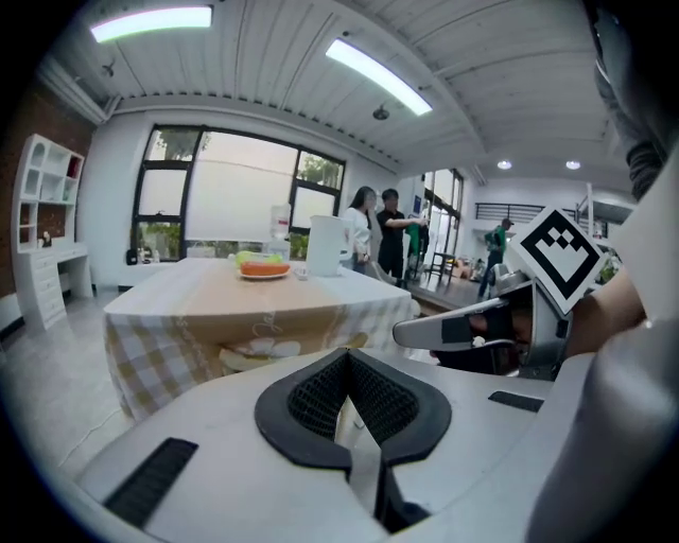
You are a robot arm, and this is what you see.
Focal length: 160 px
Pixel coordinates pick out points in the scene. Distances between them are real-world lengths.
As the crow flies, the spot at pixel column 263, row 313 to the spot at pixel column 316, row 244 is 16.3 inches.
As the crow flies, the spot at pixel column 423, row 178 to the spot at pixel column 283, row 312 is 189.4 inches.
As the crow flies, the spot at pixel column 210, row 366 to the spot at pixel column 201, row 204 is 109.2 inches.
